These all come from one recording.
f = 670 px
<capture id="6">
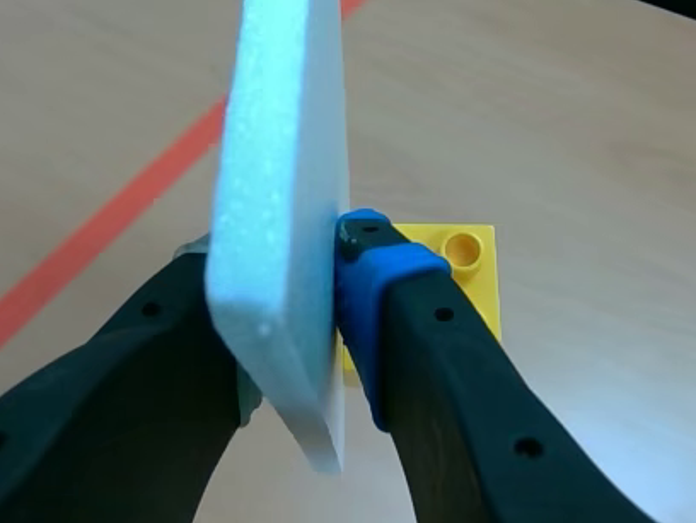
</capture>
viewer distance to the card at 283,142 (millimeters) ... 70
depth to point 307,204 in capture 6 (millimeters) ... 80
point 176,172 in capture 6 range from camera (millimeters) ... 387
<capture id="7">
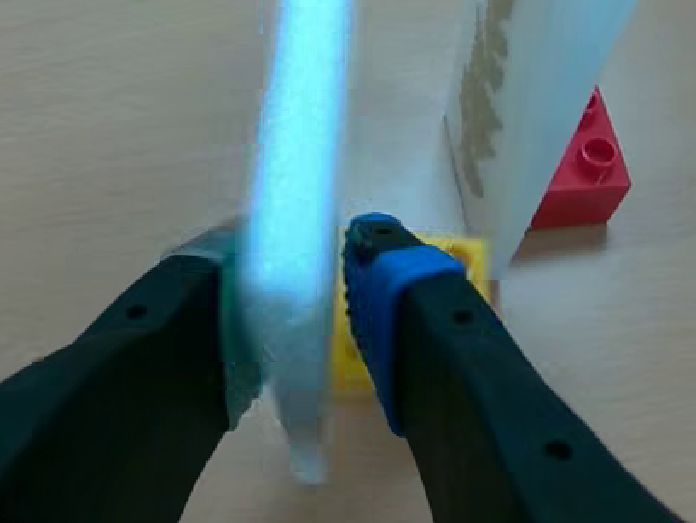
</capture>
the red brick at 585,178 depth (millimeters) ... 163
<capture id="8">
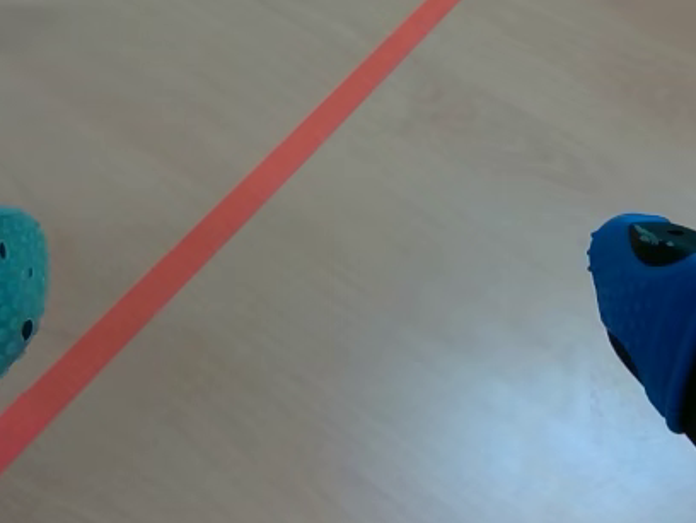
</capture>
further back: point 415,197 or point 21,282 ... point 415,197
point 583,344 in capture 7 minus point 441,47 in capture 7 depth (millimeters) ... -41
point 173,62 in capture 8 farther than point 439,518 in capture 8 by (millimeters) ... 128
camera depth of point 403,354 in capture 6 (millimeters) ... 90
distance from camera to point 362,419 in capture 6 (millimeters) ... 305
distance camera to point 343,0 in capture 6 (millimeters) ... 498
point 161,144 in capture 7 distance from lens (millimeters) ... 203
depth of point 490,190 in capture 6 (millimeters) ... 391
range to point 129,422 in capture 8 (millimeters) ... 324
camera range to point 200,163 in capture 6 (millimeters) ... 392
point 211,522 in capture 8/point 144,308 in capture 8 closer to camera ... point 211,522 in capture 8
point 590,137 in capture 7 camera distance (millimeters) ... 163
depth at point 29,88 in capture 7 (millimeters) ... 215
